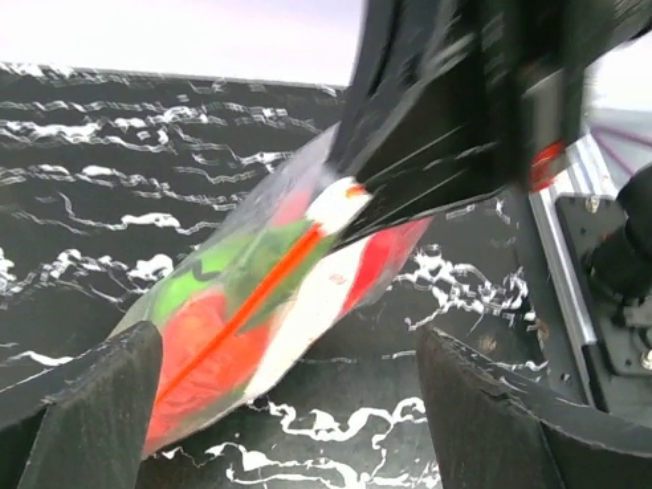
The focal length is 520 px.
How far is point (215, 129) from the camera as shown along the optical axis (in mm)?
556

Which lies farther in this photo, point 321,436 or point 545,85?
point 321,436

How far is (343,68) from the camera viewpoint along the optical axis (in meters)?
0.639

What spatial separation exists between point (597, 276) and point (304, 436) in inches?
12.34

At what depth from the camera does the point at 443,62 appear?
0.156 meters

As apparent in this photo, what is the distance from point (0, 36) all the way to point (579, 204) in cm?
68.1

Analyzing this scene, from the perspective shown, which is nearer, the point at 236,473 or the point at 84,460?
the point at 84,460

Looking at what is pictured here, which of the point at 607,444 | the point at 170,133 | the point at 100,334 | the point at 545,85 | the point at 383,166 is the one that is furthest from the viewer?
the point at 170,133

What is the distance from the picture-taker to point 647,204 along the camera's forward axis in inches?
16.45

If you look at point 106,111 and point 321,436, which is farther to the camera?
point 106,111

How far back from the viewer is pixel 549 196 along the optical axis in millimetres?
561

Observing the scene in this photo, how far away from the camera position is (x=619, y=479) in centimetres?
5.9

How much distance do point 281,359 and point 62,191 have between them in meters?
0.368

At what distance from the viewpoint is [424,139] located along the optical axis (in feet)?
0.592

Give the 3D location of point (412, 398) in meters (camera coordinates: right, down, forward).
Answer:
(0.071, 0.126, 0.421)

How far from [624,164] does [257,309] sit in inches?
22.89

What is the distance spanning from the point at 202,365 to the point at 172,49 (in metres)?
0.521

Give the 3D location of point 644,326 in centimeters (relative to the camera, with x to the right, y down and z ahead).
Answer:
(28.8, 7.5, 47.6)

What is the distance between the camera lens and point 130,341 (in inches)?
4.88

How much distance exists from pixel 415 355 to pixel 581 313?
169 mm

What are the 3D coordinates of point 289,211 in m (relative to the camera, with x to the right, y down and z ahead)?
(-0.014, -0.012, 0.190)

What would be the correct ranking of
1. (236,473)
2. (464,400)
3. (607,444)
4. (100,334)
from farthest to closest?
(100,334) > (236,473) > (464,400) > (607,444)

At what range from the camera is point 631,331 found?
1.558 feet
